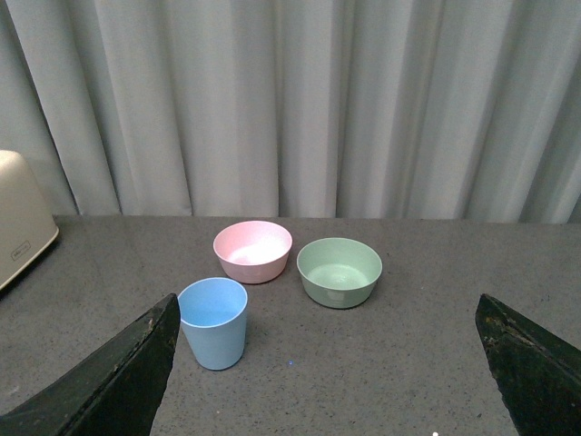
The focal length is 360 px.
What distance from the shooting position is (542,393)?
76 millimetres

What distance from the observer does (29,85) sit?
602 mm

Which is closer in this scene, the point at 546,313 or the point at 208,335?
the point at 208,335

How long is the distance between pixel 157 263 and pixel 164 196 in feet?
0.55

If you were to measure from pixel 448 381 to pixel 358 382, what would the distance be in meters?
0.10

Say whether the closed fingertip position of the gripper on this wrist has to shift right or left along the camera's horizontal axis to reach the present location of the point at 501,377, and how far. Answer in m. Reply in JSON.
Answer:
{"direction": "right", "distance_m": 0.044}

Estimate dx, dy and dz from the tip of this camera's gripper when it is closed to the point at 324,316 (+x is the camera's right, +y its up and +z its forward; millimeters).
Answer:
(37, -104, 387)

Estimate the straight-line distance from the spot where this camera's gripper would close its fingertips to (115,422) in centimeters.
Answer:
5.5

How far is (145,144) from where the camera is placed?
638 millimetres

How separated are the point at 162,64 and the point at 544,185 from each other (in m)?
0.73

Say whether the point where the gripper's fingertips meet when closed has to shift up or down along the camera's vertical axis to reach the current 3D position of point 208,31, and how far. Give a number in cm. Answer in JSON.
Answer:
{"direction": "up", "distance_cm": 31.5}

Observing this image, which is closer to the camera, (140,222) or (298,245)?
(298,245)

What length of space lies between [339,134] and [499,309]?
59.4 cm

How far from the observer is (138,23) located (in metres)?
0.53

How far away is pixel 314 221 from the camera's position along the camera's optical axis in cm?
71.5

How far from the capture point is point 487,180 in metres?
0.71

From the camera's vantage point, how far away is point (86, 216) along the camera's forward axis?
0.73 metres

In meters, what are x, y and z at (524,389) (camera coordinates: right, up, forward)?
(0.053, -0.038, 0.082)

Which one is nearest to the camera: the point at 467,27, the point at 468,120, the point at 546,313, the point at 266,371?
the point at 266,371

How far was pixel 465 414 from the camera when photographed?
0.37 metres

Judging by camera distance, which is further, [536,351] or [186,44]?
[186,44]

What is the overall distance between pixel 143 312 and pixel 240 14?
44.9cm

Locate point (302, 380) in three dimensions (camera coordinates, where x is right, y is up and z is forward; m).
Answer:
(0.013, -0.176, 0.402)

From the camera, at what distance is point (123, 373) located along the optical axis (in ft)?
0.24

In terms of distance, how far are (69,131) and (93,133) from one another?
38mm

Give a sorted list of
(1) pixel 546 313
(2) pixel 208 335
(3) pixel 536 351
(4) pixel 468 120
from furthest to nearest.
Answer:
1. (4) pixel 468 120
2. (1) pixel 546 313
3. (2) pixel 208 335
4. (3) pixel 536 351

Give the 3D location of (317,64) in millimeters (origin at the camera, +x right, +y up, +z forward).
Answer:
(42, 251, 575)
